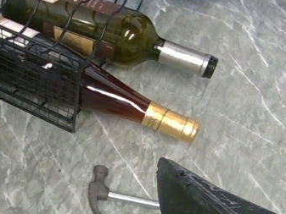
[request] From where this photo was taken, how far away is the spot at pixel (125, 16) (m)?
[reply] The spot at pixel (125, 16) appears at a camera distance of 0.472 meters.
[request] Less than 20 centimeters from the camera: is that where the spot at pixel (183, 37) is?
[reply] Nope
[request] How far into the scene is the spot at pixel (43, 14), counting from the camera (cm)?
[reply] From where the picture was taken, the spot at pixel (43, 14) is about 46.6 centimeters away.
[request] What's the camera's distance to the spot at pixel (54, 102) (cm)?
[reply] Along the camera's viewing axis, the spot at pixel (54, 102) is 44.9 centimeters out.
